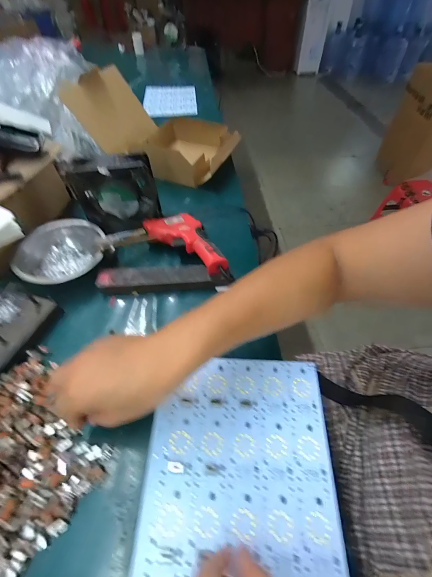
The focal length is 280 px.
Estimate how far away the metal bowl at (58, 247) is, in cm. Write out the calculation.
Endpoints: (10, 266), (105, 238)
True span ≈ 15.2 cm
Span in the image = √((105 - 10)² + (266 - 238)²) = 99 px
Distance from the camera = focal length × true span / span in the image = 280 × 15.2 / 99 = 43.0 cm
